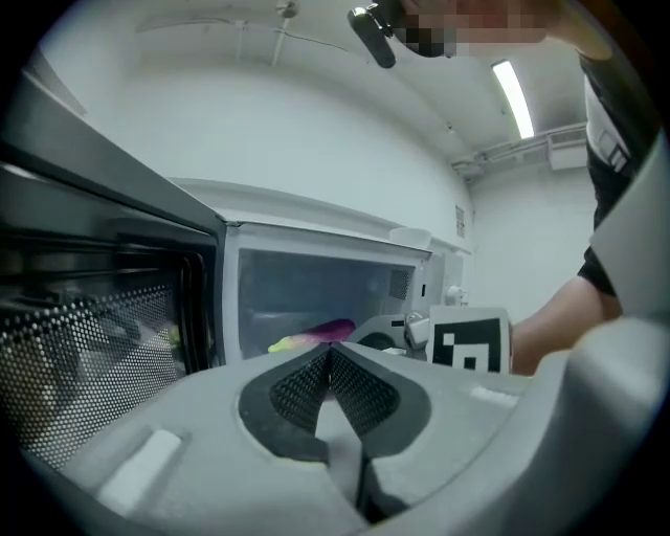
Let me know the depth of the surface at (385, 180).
1.54 meters
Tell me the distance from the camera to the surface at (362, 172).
1.41 meters
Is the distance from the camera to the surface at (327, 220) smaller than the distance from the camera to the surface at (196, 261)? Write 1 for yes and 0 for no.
0
